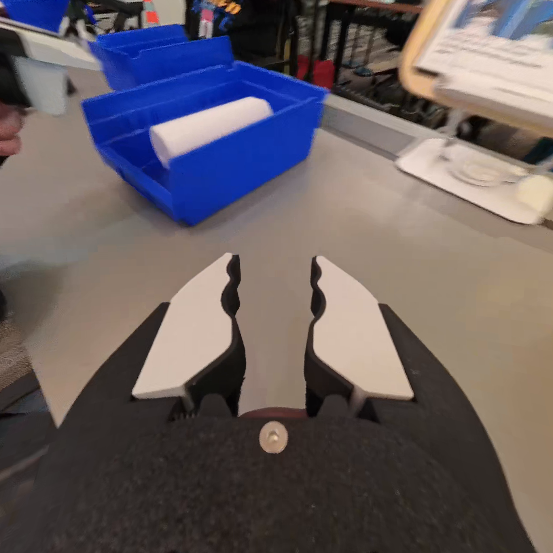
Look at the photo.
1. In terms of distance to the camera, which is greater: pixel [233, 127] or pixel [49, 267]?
pixel [233, 127]
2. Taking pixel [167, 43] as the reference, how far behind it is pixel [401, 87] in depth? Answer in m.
roughly 1.674 m
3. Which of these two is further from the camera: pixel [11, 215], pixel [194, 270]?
pixel [11, 215]
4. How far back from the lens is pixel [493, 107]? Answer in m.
roughly 0.276 m
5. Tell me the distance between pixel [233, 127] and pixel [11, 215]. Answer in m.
roughly 0.350 m
